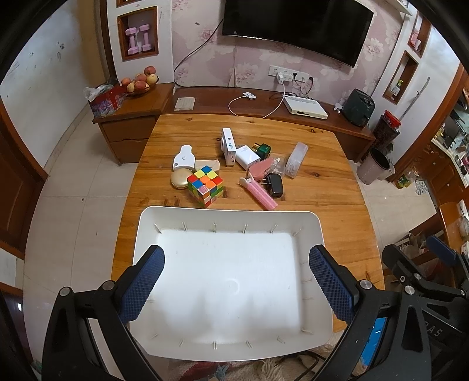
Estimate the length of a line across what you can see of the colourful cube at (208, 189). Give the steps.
Physical size ~ 7.0 cm
Opposite edges: (195, 173), (216, 198)
Apparent size = sqrt((216 - 195)**2 + (198 - 173)**2) = 33 px
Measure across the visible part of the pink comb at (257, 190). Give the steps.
Physical size ~ 9.8 cm
Opposite edges: (243, 177), (275, 207)
Apparent size = sqrt((275 - 243)**2 + (207 - 177)**2) = 44 px
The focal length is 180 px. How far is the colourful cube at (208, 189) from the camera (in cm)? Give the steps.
Distance from the camera = focal length * physical size / apparent size = 180 * 7.0 / 33 = 38.2 cm
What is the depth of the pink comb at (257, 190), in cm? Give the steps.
Distance from the camera = focal length * physical size / apparent size = 180 * 9.8 / 44 = 40.1 cm
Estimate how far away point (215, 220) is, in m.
0.330
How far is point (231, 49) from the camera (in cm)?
97.4
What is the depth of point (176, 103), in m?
1.083
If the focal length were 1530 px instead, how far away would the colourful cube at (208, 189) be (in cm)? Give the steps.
Distance from the camera = focal length * physical size / apparent size = 1530 * 7.0 / 33 = 324.5 cm
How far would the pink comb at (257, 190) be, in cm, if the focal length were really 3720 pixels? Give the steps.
Distance from the camera = focal length * physical size / apparent size = 3720 * 9.8 / 44 = 828.5 cm
